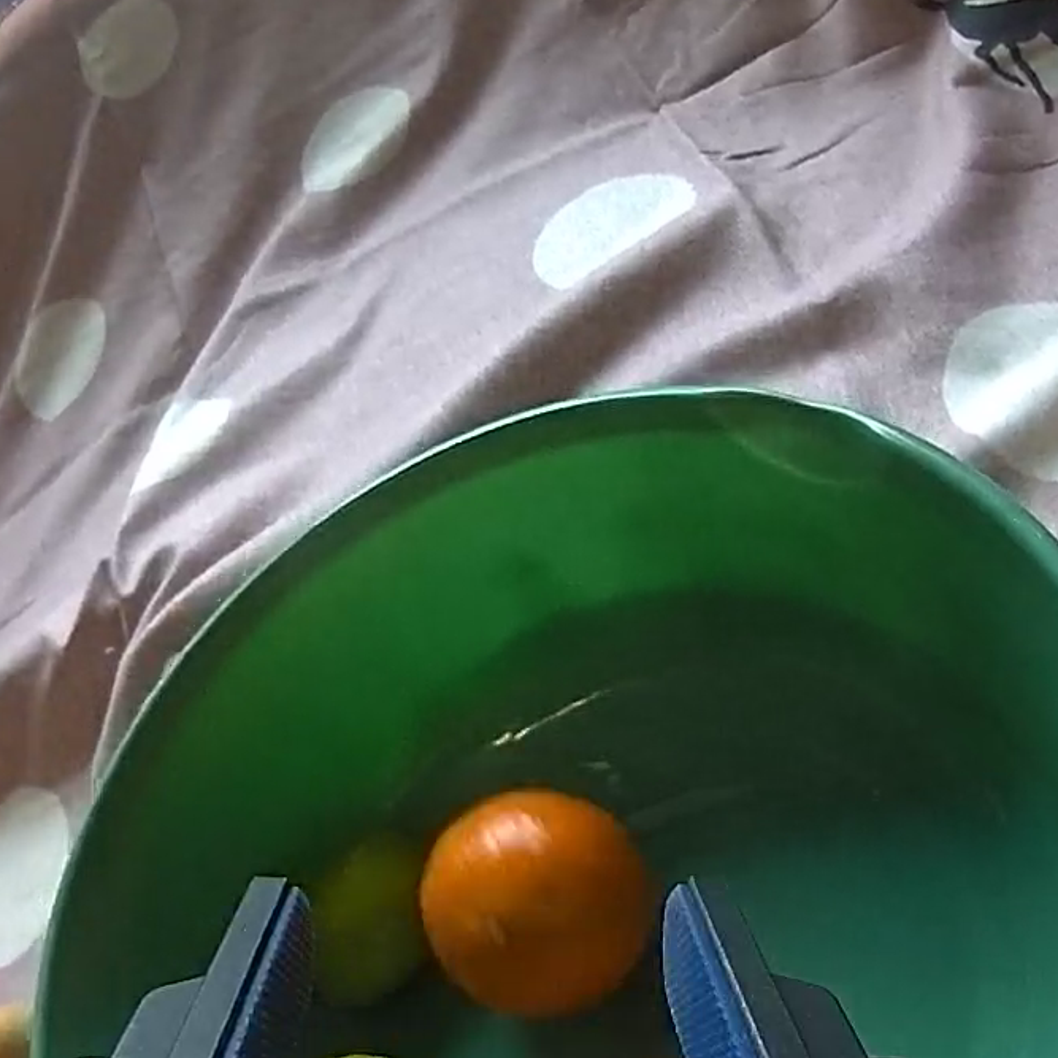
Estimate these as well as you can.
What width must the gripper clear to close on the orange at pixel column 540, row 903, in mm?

46 mm

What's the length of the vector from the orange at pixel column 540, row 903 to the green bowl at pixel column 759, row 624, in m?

0.079 m

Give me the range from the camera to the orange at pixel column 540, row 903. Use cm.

18.4 cm

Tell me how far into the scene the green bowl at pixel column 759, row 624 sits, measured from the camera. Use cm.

21.2 cm

